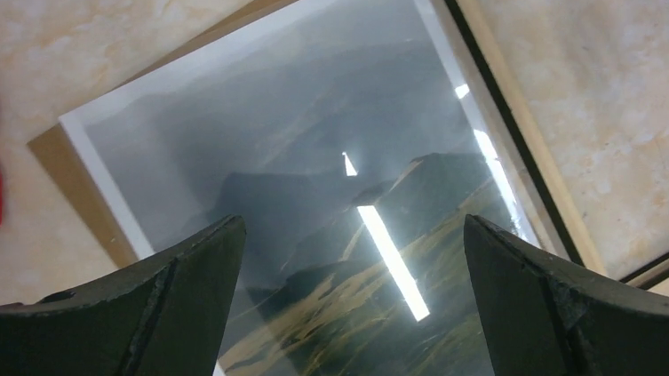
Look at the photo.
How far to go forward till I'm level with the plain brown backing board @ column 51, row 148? 4.7 in
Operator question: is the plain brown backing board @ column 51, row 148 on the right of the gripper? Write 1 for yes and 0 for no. 0
